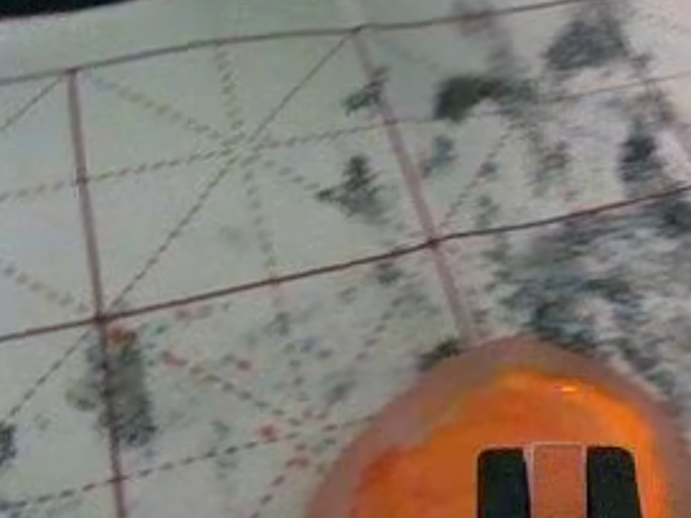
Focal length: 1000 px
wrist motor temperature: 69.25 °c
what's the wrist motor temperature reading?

the wrist motor is reading 69.25 °c.

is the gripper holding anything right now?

there's a pinkish-orange rectangular shape between the two black tips, but i can't tell for sure if it's being gripped.

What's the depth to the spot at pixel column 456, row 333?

Looking through the camera, the spot at pixel column 456, row 333 is about 11.6 in away.

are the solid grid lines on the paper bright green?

no, the solid grid lines are a dull reddish brown.

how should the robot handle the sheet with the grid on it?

handle it gently and keep it flat, since a thin sheet could crease or tear if it's dragged.

